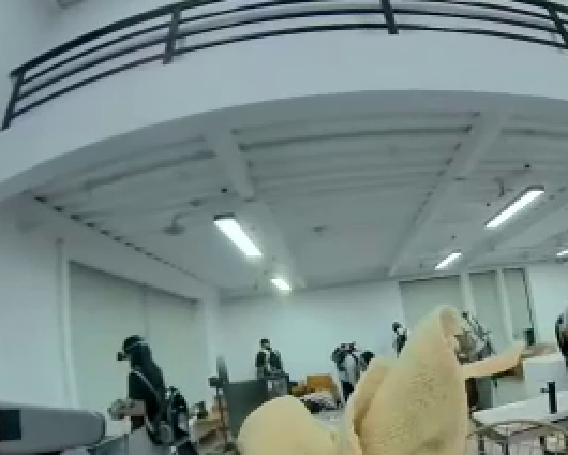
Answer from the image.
Prompt: From the camera's point of view, which is nearer: point (446, 181) or point (284, 106)?
Response: point (284, 106)

Prompt: Point (157, 438) or point (384, 63), farther from camera?
Response: point (157, 438)

Prompt: Estimate the camera's range to point (453, 164). (Unit: feet) A rough figure will do.
Response: 9

Prompt: how far apart point (166, 181) and point (453, 164)
(Unit: feet) A rough figure will do.
Response: 9

Prompt: Depth of point (166, 181) from the viewer, in feet? A rough figure will do.
Response: 10

Prompt: How far from the camera would you say point (365, 131) is, in feet? A rough figure will do.
Response: 8

Prompt: If you stretched a string from point (157, 438) straight to point (384, 63), how long would it be, in feet? A rough figure will do.
Response: 10

